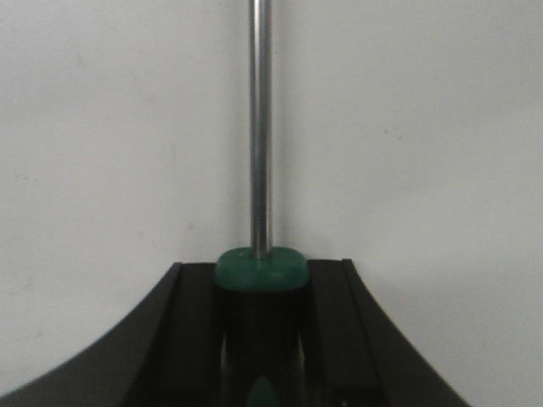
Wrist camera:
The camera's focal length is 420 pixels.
Depth reading at pixel (299,36)? A rough figure will do.
0.11 meters
Distance from camera to pixel (216,131): does it exceed 0.07 meters?
Yes
Which is the far one, pixel (265,273) or pixel (200,329)?
Pixel (265,273)
